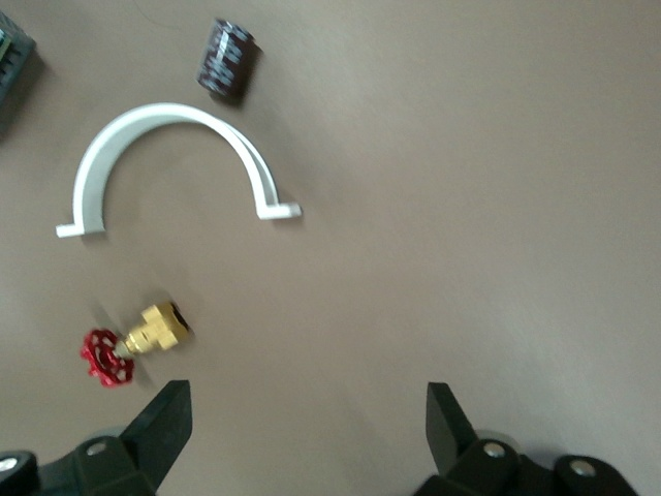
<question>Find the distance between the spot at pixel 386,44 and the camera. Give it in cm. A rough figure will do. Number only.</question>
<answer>29</answer>
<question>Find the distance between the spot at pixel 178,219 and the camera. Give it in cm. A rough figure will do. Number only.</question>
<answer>33</answer>
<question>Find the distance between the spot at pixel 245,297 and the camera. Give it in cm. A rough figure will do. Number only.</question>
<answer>33</answer>
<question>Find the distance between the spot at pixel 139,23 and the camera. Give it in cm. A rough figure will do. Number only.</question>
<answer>31</answer>
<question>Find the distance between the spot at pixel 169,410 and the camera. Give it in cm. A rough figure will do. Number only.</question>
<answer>13</answer>
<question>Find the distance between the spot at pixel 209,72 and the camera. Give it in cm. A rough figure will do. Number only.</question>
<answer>28</answer>
